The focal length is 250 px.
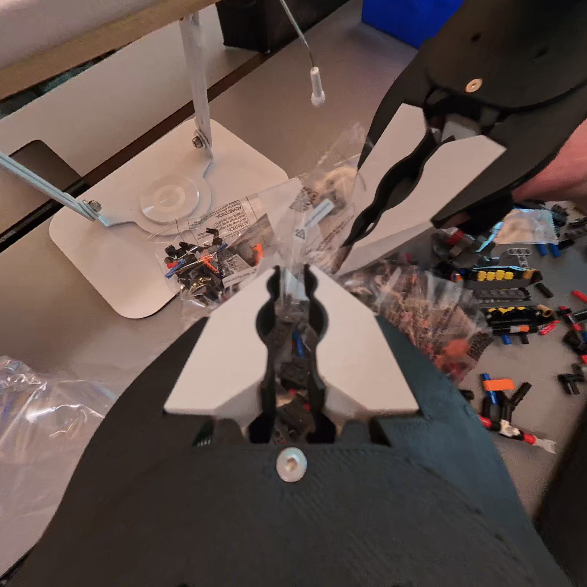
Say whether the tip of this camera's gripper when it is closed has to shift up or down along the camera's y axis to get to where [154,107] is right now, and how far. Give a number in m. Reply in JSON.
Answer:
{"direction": "up", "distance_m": 0.226}

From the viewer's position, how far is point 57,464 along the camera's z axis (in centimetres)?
19.3

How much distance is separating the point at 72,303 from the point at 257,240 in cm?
18.8

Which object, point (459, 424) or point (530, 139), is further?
point (530, 139)

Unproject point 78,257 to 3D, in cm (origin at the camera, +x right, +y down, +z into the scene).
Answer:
(-21.8, -3.6, 24.9)

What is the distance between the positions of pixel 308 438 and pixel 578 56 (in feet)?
0.763

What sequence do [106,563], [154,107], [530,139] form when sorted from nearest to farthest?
[106,563] → [530,139] → [154,107]

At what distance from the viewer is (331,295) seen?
0.106 m

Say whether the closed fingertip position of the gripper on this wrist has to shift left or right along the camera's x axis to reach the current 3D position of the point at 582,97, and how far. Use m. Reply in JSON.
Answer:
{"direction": "right", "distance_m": 0.112}

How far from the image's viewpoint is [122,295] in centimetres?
23.6

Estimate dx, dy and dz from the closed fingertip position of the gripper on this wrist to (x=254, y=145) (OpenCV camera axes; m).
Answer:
(-0.047, -0.164, 0.147)

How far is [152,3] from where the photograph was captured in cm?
11.9

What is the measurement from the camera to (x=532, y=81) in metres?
0.103

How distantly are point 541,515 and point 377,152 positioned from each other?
0.279 m

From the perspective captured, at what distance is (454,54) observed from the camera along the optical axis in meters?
0.121

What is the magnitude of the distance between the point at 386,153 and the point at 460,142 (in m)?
0.036

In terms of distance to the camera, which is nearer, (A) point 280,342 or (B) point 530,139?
(B) point 530,139

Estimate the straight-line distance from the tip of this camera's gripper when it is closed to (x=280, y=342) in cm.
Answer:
6.1

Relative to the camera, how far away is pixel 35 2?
0.302ft

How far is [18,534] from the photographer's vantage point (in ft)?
0.589

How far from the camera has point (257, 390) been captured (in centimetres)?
6.9

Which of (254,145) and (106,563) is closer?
(106,563)

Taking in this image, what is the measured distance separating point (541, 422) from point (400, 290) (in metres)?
0.171

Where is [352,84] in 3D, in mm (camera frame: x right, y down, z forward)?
(79, -280, 331)

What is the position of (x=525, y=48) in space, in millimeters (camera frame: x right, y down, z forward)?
(98, -104, 105)

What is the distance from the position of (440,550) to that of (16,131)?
1.702 ft

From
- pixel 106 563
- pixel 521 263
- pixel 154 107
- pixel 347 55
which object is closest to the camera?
pixel 106 563
